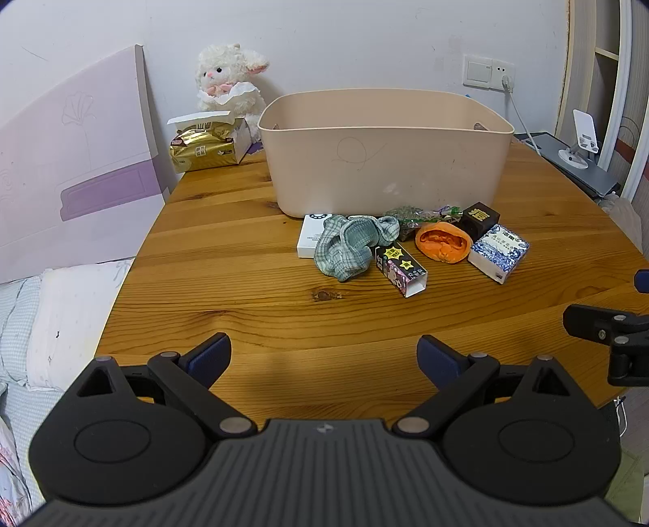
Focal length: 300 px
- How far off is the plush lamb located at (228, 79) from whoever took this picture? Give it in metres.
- Around 0.511 metres.
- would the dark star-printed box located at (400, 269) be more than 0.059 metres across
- no
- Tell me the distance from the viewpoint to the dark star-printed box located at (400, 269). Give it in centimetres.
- I'd estimate 26.6 centimetres.
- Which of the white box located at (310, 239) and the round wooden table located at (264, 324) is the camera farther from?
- the white box
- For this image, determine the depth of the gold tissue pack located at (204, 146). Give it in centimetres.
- It's roughly 49.1 centimetres from the lens.
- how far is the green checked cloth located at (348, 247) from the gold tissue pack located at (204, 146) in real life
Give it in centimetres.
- About 38.8 centimetres, straight-line.
